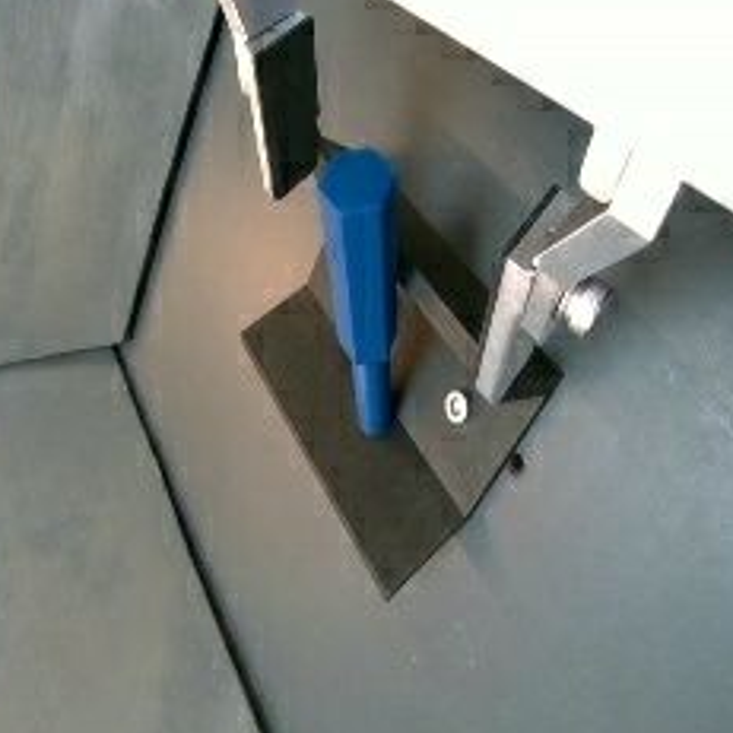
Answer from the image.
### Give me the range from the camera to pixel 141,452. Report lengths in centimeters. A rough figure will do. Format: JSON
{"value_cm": 37}

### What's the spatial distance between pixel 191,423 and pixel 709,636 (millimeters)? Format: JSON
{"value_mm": 297}

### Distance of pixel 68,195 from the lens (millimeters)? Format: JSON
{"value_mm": 351}

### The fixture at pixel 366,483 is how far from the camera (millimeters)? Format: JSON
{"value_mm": 207}

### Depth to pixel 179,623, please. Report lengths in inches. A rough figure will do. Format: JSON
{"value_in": 12}

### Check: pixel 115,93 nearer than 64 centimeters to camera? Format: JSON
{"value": true}

